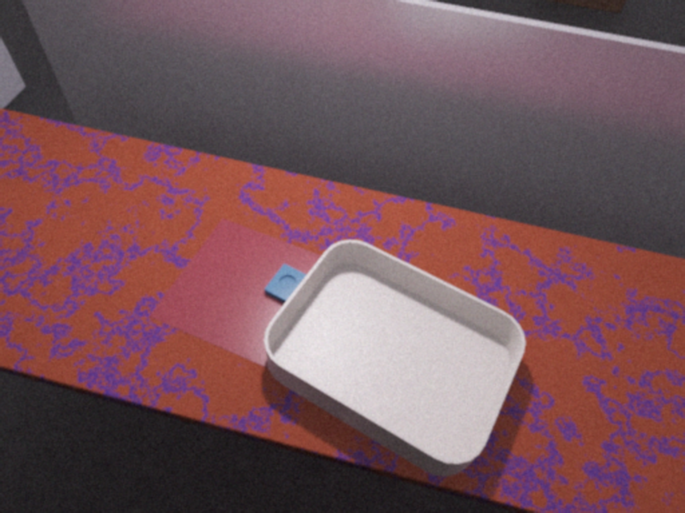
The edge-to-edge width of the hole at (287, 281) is 30 mm.
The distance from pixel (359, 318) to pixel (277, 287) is 155 mm.
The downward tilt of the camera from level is 54°.
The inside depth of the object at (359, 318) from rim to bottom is 66 mm.
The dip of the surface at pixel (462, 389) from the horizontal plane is 0°.
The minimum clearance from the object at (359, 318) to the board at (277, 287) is 8 mm.
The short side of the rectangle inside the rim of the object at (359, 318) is 266 mm.
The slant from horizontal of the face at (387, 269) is 90°.
